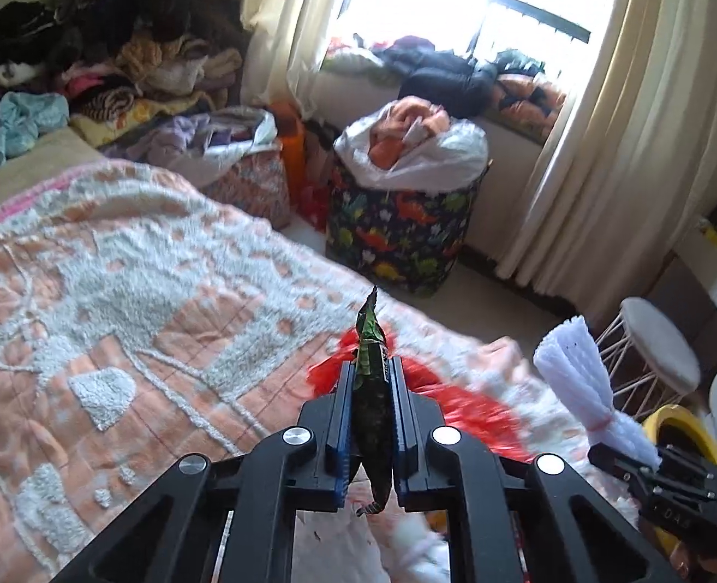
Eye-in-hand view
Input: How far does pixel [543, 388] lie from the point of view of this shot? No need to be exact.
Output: Around 0.3 metres.
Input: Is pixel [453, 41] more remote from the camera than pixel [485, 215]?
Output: Yes.
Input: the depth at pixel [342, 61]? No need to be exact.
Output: Around 1.3 metres.
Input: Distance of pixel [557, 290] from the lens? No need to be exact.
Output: Around 1.2 metres.
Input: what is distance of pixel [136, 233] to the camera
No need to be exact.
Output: Around 0.3 metres.
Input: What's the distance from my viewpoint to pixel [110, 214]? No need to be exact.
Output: Around 0.3 metres.
